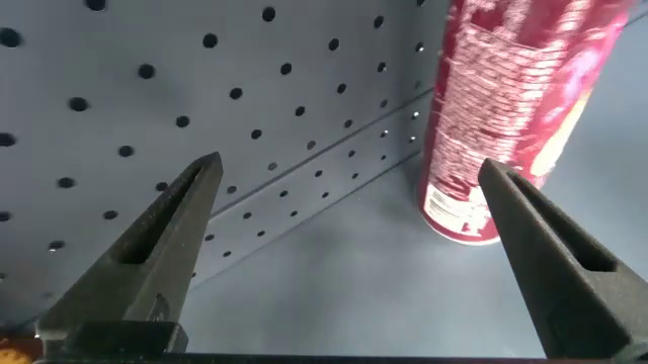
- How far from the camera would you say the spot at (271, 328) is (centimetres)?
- It's about 19.4 centimetres away.
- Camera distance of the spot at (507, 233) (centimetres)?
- The depth is 10.7 centimetres.
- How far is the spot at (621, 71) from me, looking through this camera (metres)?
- Its depth is about 0.295 metres.
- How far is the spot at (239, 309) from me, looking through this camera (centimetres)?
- Roughly 20.2 centimetres.
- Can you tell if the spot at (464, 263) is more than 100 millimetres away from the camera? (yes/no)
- yes
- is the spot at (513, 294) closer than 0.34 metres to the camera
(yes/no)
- yes
